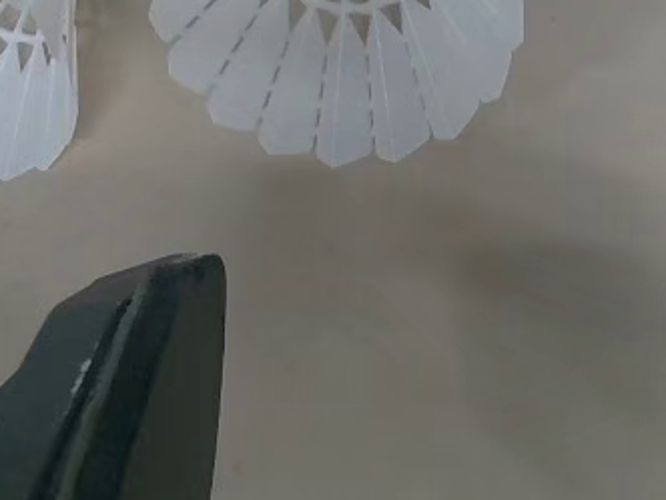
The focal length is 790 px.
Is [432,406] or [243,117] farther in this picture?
[243,117]

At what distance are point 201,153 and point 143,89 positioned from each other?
0.069 ft

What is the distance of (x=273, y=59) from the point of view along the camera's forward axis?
0.150m

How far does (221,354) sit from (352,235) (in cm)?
4.6

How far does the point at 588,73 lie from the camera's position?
136mm

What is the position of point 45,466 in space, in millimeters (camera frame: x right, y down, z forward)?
(-21, 16, 59)

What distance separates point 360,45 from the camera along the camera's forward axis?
5.75 inches

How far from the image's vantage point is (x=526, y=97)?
13.7 centimetres

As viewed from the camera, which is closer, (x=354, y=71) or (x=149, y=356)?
(x=149, y=356)

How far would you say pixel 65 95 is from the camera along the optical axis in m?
0.164

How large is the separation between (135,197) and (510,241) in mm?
70

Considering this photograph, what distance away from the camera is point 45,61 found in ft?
0.551

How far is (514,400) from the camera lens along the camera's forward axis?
0.346ft

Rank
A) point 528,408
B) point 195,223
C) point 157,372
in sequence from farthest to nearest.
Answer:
point 195,223
point 528,408
point 157,372

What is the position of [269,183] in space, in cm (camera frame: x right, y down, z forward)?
(-1.1, -1.2, 14.1)

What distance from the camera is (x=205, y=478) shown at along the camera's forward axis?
8.3cm

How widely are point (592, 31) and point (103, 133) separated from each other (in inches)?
3.75

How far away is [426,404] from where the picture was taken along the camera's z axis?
4.31 inches

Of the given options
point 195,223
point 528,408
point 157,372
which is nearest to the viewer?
point 157,372

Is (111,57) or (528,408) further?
(111,57)

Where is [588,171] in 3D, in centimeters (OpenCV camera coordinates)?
(4.1, -1.3, 12.5)

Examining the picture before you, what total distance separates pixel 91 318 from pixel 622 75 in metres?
0.100

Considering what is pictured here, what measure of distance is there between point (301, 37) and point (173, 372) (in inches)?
3.60
